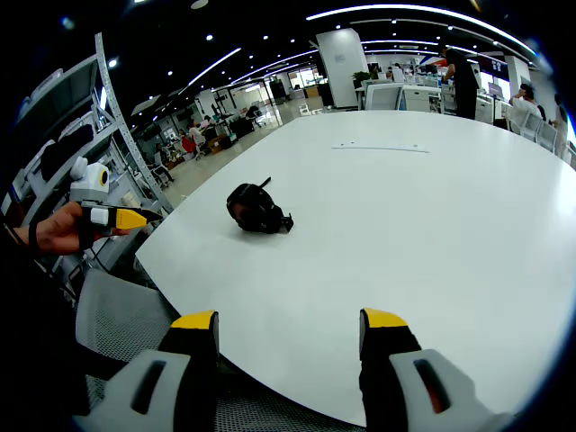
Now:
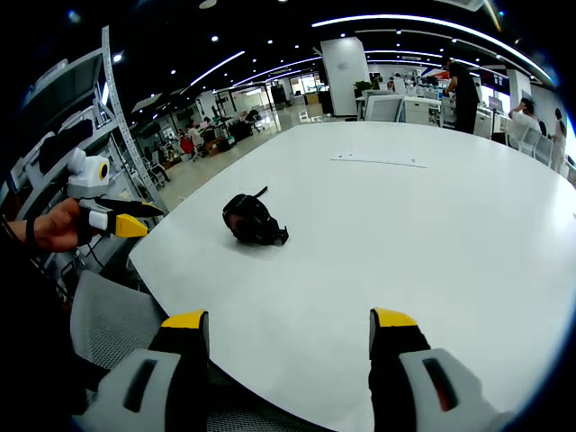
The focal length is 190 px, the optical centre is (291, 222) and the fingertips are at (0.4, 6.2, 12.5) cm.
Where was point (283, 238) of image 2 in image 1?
[288, 225]
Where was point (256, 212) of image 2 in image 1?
[260, 201]
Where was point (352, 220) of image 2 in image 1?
[356, 206]
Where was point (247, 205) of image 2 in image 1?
[250, 194]
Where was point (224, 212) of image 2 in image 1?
[228, 203]
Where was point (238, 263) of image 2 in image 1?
[244, 255]
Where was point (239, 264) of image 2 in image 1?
[245, 256]
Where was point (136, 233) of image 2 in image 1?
[136, 223]
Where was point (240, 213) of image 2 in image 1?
[244, 202]
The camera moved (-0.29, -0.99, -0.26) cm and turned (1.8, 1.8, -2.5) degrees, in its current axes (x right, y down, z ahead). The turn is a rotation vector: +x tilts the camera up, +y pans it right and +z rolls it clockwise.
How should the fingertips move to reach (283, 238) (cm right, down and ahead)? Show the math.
In image 1: (288, 225)
Lens distortion: small
Corrected for the turn = (288, 225) rotated by (-1.8, -1.8, 2.5) degrees = (282, 231)
Disparity in y = 231 − 238 = -7 px, too small to triangulate
Estimated depth ≈ 32.4 cm
Right of the camera = (x − centre x) × depth ÷ focal length = (283 − 291) × 32.4 ÷ 190 = -1.4 cm
Down from the camera = (y − centre y) × depth ÷ focal length = (238 − 222) × 32.4 ÷ 190 = 2.7 cm
Offset = (right, down, depth) − fingertips = (-1.4, 2.7, 32.4) − (0.4, 6.2, 12.5) = (-1.8, -3.5, 19.9) cm
Between the fingers? no
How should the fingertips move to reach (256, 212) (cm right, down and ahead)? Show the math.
In image 1: (260, 201)
Lens distortion: small
Corrected for the turn = (260, 201) rotated by (-1.8, -1.8, 2.5) degrees = (255, 205)
Disparity in y = 205 − 212 = -7 px, too small to triangulate
Estimated depth ≈ 30.4 cm
Right of the camera = (x − centre x) × depth ÷ focal length = (256 − 291) × 30.4 ÷ 190 = -5.6 cm
Down from the camera = (y − centre y) × depth ÷ focal length = (212 − 222) × 30.4 ÷ 190 = -1.6 cm
Offset = (right, down, depth) − fingertips = (-5.6, -1.6, 30.4) − (0.4, 6.2, 12.5) = (-6.0, -7.8, 17.9) cm
Between the fingers? no
